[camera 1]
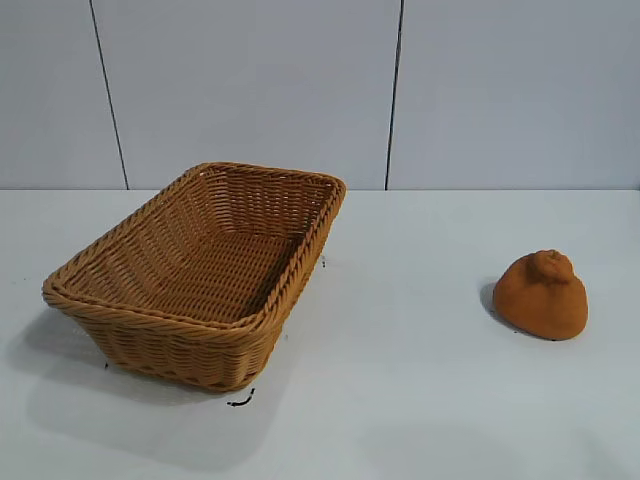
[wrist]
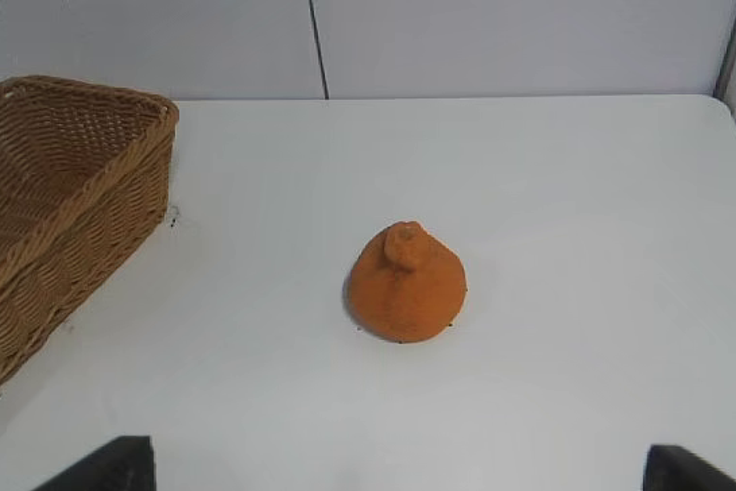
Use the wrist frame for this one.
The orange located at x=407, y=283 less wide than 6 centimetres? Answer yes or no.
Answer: no
